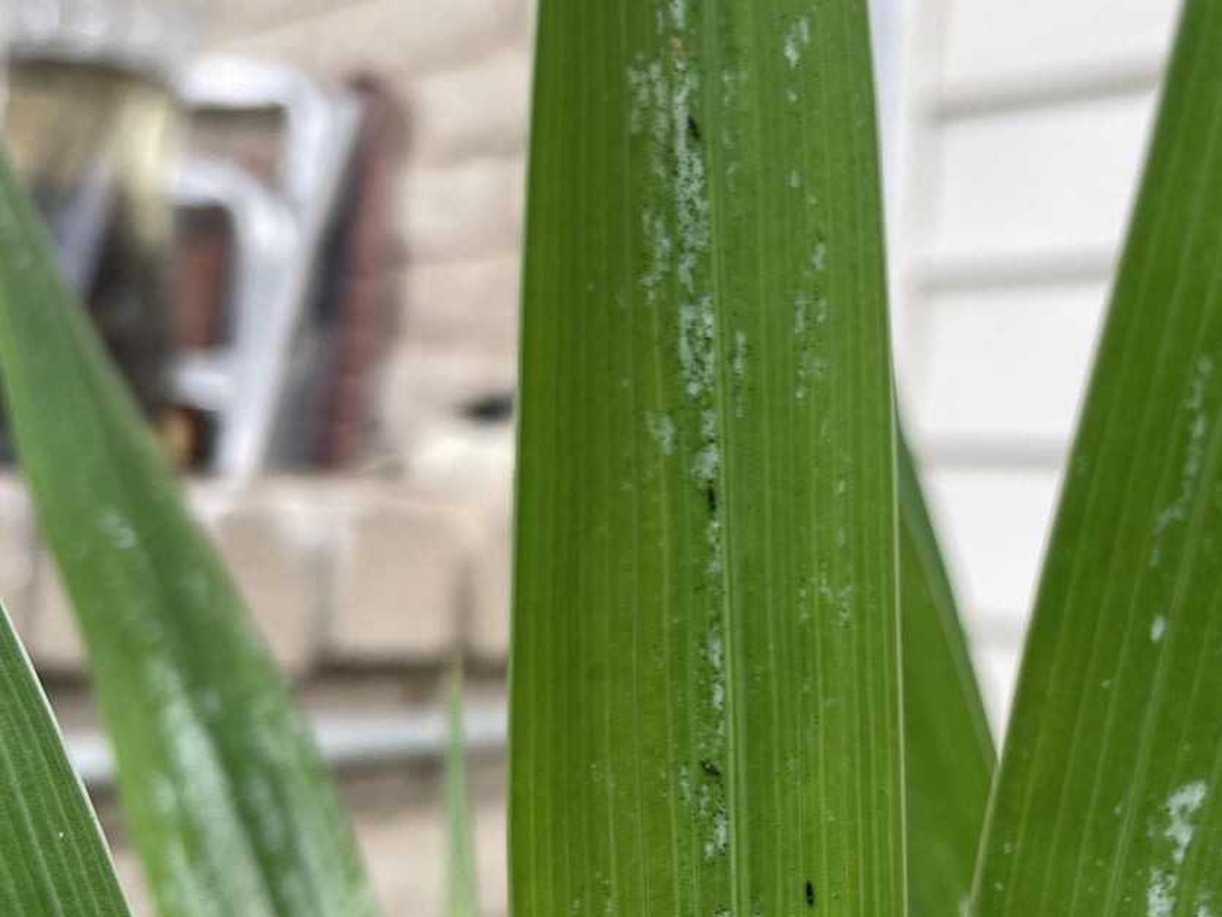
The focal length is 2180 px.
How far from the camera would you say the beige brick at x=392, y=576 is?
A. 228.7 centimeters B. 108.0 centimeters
B.
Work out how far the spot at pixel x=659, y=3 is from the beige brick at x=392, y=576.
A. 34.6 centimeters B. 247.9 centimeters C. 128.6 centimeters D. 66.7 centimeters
D.
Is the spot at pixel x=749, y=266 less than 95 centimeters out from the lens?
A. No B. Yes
B.
